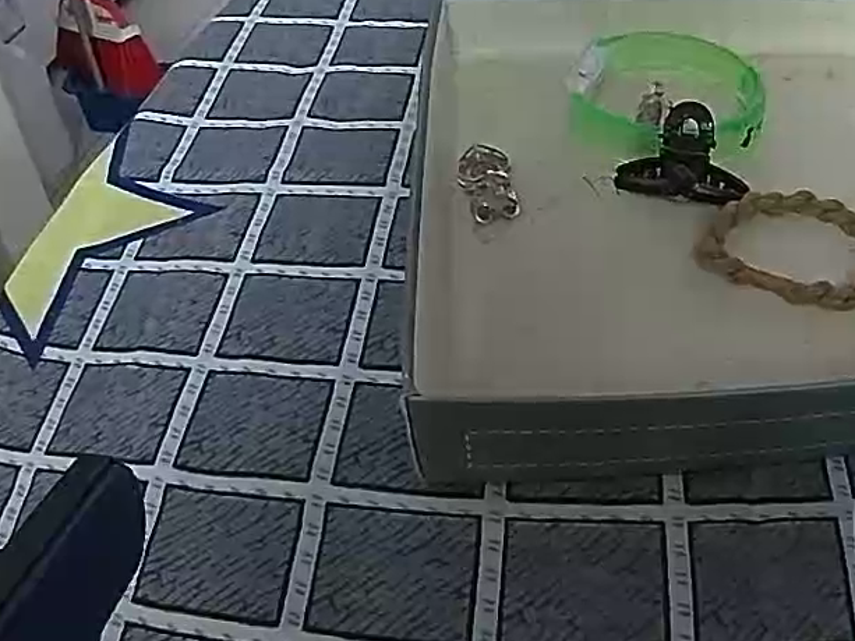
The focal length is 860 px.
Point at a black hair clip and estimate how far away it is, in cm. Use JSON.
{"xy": [686, 172], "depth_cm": 26.4}
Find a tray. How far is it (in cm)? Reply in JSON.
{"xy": [571, 342], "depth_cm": 23.2}
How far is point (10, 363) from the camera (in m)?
0.233
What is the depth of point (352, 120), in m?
0.323
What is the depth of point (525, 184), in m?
0.283
